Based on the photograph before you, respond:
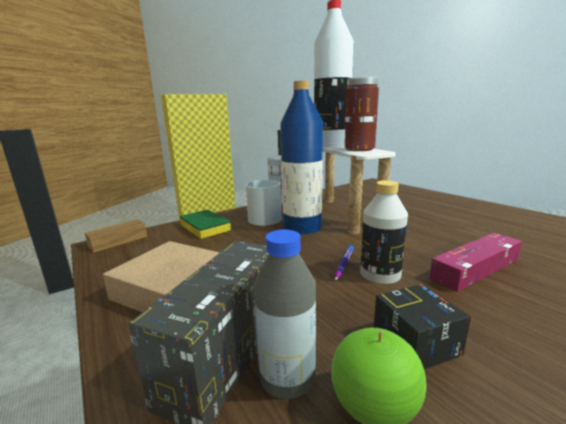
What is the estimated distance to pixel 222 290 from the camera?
0.292m

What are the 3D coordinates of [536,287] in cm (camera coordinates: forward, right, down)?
(45.2, 37.3, 11.1)

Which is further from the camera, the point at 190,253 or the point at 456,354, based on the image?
the point at 190,253

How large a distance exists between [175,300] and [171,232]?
451 millimetres

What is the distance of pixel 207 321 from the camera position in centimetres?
24.9

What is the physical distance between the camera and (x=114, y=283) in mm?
432

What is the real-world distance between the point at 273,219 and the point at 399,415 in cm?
52.5

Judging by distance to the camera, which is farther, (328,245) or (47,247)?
(47,247)

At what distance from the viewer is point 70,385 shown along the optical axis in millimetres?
1175

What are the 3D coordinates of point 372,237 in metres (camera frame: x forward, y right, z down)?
(0.459, 0.134, 0.038)

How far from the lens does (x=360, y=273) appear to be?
0.505 meters

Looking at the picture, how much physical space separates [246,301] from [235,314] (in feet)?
0.070

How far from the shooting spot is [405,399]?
0.232 meters

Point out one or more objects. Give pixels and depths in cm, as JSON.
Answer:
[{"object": "bottle", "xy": [332, 74], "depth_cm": 68.4}, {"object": "jar", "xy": [361, 114], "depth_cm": 62.5}, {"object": "mug", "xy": [263, 202], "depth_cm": 70.7}]

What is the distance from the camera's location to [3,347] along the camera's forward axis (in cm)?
137.9

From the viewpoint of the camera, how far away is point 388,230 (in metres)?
0.446

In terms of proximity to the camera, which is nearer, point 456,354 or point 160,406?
point 160,406

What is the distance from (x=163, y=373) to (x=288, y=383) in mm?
112
